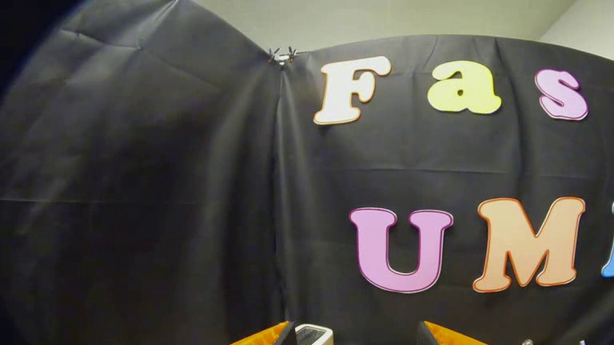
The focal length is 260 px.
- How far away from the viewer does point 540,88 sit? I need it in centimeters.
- 57.3 cm
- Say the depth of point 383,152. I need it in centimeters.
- 76.9 cm
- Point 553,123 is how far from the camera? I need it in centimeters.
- 51.7 cm
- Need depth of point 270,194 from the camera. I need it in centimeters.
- 92.8 cm
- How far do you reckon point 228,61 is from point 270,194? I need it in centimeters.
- 61.1 cm
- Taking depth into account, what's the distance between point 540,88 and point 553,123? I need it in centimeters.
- 17.5 cm
